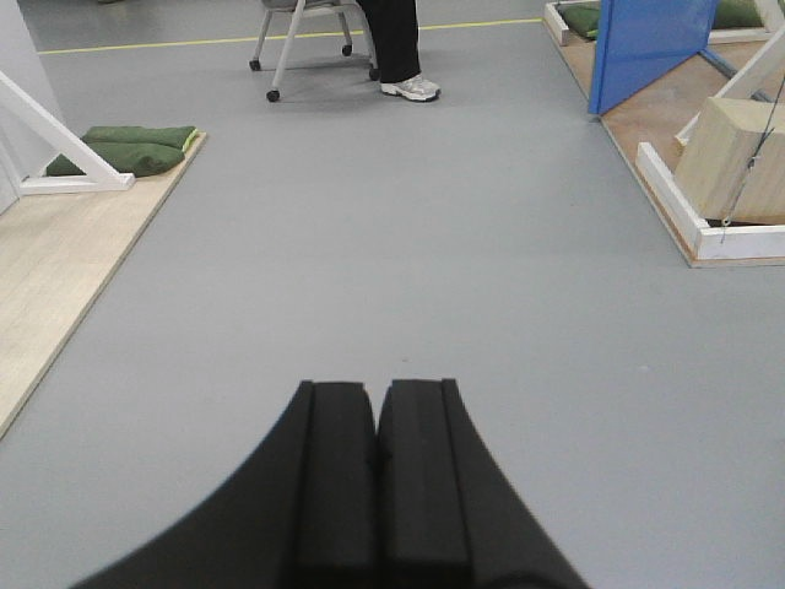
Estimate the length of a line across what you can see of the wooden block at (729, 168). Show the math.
True size ≈ 28.1 cm
Endpoints: (729, 100), (729, 214)
Apparent size = 214 - 100 = 114 px
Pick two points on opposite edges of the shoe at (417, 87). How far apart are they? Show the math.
True size ≈ 26.3 cm
Endpoints: (382, 87), (439, 87)
Apparent size = 439 - 382 = 57 px
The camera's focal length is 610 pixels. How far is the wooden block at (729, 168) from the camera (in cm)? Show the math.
Depth = focal length × true size / apparent size = 610 × 28.1 / 114 = 150.4 cm
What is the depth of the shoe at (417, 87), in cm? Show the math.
Depth = focal length × true size / apparent size = 610 × 26.3 / 57 = 281.5 cm
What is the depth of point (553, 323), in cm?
140.5
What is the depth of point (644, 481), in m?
1.06
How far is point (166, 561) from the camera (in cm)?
7.8
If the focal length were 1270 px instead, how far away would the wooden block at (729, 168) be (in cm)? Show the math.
Depth = focal length × true size / apparent size = 1270 × 28.1 / 114 = 313.0 cm
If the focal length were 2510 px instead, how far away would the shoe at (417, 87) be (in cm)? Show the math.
Depth = focal length × true size / apparent size = 2510 × 26.3 / 57 = 1158.1 cm
